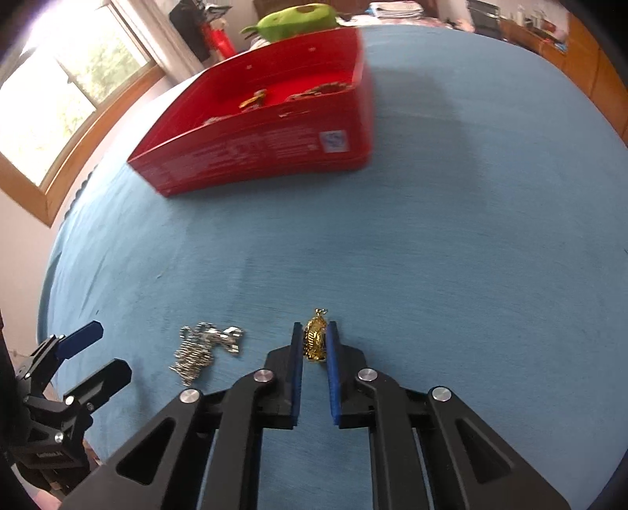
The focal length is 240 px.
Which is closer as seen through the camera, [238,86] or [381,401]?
[381,401]

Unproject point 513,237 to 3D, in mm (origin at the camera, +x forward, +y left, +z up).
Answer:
(123, -138, 21)

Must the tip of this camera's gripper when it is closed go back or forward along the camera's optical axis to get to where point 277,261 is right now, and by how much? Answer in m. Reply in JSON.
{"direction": "forward", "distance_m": 0.036}

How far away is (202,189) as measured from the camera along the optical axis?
0.732ft

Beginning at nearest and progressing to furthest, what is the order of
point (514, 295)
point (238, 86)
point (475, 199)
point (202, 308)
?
point (514, 295) < point (475, 199) < point (202, 308) < point (238, 86)

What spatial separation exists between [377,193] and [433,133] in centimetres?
9.0

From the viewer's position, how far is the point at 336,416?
0.067 m

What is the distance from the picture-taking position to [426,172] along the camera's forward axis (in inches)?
6.26

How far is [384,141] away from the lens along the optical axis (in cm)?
18.1

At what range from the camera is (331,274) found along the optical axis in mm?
151

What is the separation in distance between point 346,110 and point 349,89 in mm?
15

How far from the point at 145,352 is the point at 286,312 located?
0.146 meters

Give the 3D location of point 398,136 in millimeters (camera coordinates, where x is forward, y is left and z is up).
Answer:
(180, -74, 114)

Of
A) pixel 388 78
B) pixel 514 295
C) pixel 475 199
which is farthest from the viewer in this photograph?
pixel 388 78

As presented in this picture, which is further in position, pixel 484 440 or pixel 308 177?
pixel 308 177

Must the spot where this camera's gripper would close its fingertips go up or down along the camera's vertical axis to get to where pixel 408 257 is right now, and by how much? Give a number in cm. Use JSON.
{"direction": "up", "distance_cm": 4.2}

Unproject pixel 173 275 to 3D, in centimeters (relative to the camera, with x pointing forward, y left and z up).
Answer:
(19.0, 12.5, -0.7)

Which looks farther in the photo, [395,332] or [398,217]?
[398,217]

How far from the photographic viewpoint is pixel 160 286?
19.1 cm

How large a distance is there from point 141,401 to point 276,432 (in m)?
0.141

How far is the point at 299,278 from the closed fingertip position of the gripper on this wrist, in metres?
0.041

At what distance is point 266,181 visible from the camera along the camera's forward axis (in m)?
0.198

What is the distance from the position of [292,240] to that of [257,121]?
9.0 cm

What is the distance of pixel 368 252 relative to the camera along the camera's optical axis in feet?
0.490

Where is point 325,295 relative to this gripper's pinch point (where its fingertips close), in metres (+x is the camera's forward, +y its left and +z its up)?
(0.018, -0.006, 0.019)

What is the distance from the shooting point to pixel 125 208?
0.903 ft

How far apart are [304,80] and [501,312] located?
0.360m
